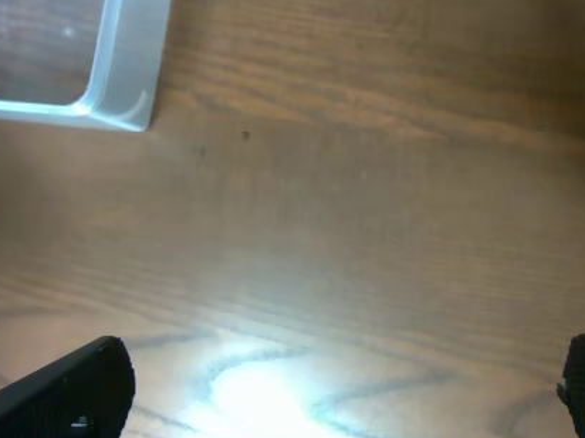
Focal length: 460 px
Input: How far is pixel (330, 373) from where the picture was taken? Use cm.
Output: About 36.0 centimeters
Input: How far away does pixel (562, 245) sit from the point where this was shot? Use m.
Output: About 0.335 meters
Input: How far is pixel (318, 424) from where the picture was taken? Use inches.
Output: About 14.1 inches
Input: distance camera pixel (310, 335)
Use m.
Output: About 0.364 meters
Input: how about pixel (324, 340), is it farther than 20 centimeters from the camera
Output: Yes
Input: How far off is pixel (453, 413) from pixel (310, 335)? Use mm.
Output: About 124 millimeters
